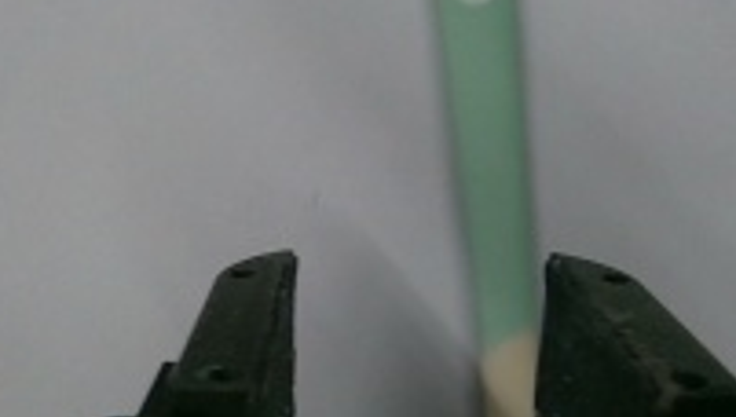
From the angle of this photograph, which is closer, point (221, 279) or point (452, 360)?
point (221, 279)

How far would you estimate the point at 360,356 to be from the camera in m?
0.140

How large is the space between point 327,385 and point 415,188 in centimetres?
4.0

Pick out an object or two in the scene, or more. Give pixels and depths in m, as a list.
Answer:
- spatula (488, 129): 0.150 m

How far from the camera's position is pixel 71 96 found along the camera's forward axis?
0.156 meters

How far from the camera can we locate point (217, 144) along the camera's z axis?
0.152 metres

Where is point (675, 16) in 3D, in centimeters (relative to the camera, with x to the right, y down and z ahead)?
(6.0, -3.7, 15.9)

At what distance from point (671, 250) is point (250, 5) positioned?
0.093 m

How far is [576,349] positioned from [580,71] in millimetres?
81

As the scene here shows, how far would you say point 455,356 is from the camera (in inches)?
5.50

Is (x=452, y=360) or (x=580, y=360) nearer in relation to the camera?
(x=580, y=360)

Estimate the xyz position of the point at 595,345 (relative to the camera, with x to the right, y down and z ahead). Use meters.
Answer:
(0.024, 0.015, 0.084)

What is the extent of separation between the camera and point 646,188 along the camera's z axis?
149mm

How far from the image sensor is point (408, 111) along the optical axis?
0.154 metres

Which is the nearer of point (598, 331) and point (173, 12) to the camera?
point (598, 331)

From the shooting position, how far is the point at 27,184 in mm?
151

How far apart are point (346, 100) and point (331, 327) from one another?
1.74 inches

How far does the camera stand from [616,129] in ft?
0.499
